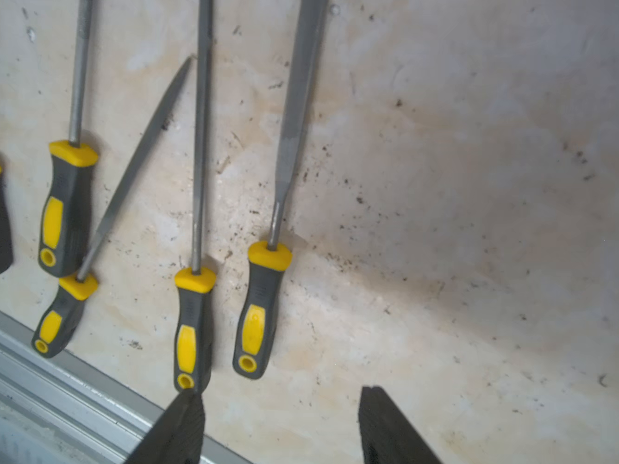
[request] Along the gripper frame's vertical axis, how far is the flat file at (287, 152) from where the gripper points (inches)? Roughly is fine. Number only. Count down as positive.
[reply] -2
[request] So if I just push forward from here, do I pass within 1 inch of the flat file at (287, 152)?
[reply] nope
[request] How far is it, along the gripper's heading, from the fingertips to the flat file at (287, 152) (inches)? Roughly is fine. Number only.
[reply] 2
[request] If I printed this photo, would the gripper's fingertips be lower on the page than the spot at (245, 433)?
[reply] nope
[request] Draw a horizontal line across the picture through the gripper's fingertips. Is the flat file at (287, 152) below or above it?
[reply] above
